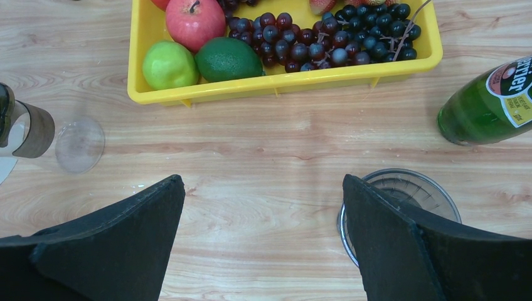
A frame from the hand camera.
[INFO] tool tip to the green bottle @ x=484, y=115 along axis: 10.3 centimeters
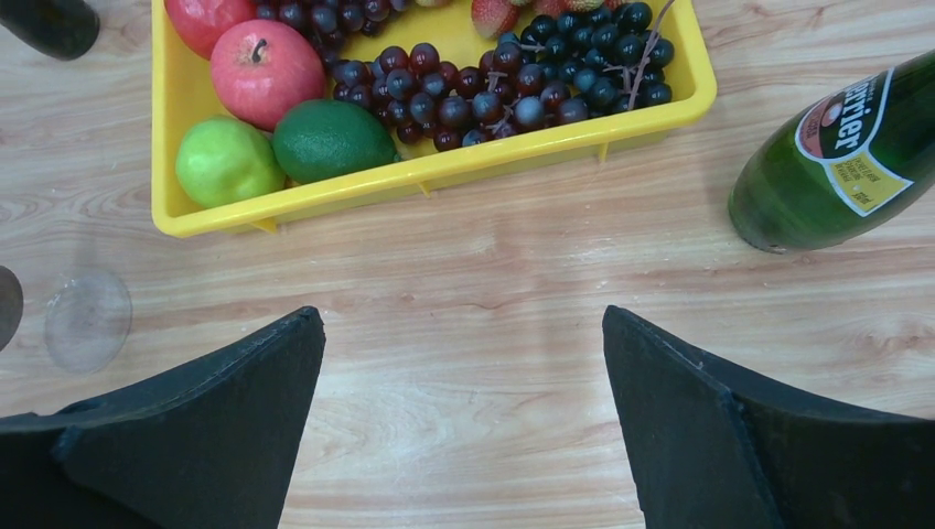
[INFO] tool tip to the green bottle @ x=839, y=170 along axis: 7.7 centimeters
